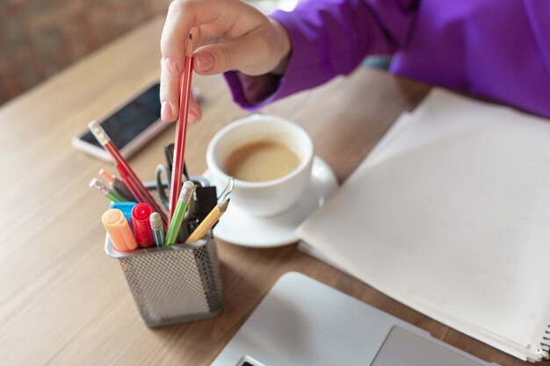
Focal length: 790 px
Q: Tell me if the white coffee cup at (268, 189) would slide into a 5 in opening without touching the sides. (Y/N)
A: Y.
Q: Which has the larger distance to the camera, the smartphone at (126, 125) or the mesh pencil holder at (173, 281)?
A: The smartphone.
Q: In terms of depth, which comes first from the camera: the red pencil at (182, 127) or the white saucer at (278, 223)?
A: The red pencil.
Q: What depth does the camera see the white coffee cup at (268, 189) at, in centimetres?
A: 65.2 cm.
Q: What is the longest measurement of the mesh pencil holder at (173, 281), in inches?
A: 3.6 in.
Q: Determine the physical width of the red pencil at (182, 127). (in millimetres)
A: 7 mm.
